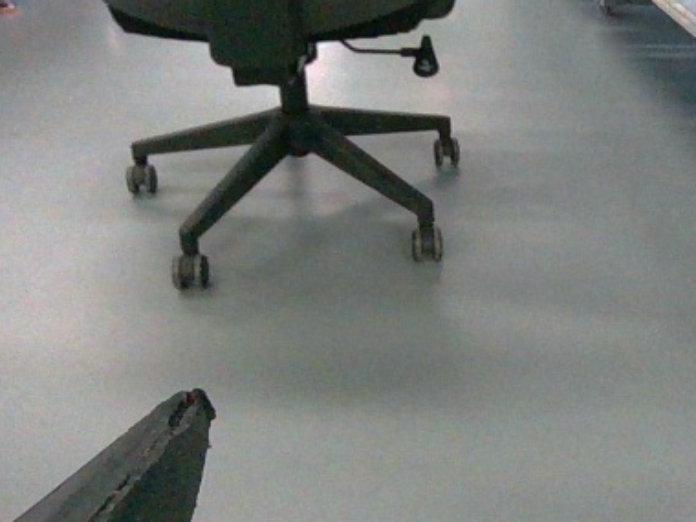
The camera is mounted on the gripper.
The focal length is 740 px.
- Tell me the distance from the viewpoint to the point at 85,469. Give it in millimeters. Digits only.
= 89
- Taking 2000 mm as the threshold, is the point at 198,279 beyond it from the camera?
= no
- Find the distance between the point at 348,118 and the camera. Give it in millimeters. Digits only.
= 1394
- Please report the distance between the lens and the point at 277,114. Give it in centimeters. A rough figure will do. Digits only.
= 133
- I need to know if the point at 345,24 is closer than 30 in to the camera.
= no
